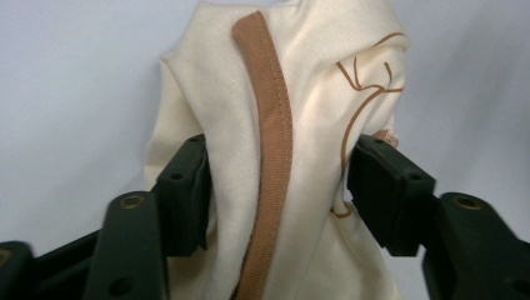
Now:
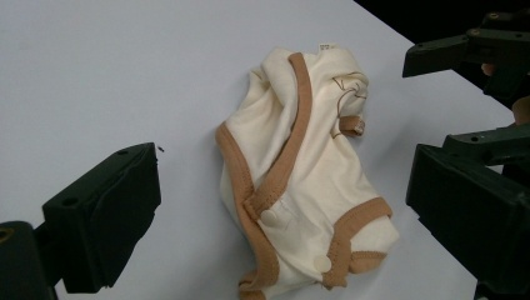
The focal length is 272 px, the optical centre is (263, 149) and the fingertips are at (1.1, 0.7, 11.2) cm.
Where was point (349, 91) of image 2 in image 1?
[372, 97]
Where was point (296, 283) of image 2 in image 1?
out of view
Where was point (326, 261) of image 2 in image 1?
out of view
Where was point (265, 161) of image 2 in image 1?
out of view
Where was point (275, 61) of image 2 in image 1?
[203, 51]
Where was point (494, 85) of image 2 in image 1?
out of view
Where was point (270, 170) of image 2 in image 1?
out of view
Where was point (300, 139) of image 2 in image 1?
[263, 278]
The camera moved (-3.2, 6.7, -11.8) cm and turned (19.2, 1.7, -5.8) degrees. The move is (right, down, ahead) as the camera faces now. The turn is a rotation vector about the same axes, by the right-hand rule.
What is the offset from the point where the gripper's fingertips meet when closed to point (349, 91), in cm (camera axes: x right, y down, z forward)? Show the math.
Same point in image 1: (372, 97)
Lens distortion: small
Without the rotation = (372, 97) rotated by (-19.2, -1.7, 5.8) degrees = (363, 200)
Disparity in y = 200 - 91 = 109 px
Pixels from centre = 200 - 149 = 51 px
Depth = (focal length * move down - pixels from centre * move ahead) / disparity = (272 * 6.7 - 51 * (-11.8)) / 109 = (1822.4 - (-601.8)) / 109 = 2424.2 / 109 = 22.2 cm
Right of the camera = (x - centre x) * depth / focal length = (349 - 263) * 22.2 / 272 = 7.0 cm
Down from the camera = (y - centre y) * depth / focal length = (91 - 149) * 22.2 / 272 = -4.7 cm
From the fingertips = (right, down, depth) - fingertips = (7.0, -4.7, 22.2) - (1.1, 0.7, 11.2) = (5.9, -5.4, 11.0) cm
Between the fingers? no
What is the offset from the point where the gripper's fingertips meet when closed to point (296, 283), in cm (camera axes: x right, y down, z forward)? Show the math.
Same point in image 1: out of view, so can't triangulate
Estimated depth: about 13.6 cm
Right of the camera = (x - centre x) * depth / focal length = (296 - 263) * 13.6 / 272 = 1.7 cm
Down from the camera = (y - centre y) * depth / focal length = (283 - 149) * 13.6 / 272 = 6.7 cm
From the fingertips = (right, down, depth) - fingertips = (1.7, 6.7, 13.6) - (1.1, 0.7, 11.2) = (0.6, 6.0, 2.4) cm
Between the fingers? no
